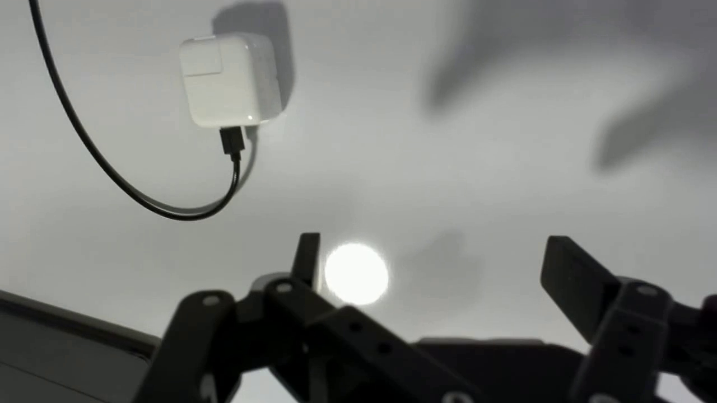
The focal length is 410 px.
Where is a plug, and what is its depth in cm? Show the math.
Position in the image: (227, 62)
Endpoints: (184, 87), (276, 74)
Span in the image = sqrt((276 - 184)^2 + (87 - 74)^2) = 93 px
True span ≈ 4.9 cm
Depth = focal length * true span / span in the image = 410 * 4.9 / 93 = 21.6 cm
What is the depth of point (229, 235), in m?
0.276
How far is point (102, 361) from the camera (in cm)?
34.9
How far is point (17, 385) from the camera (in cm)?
40.3
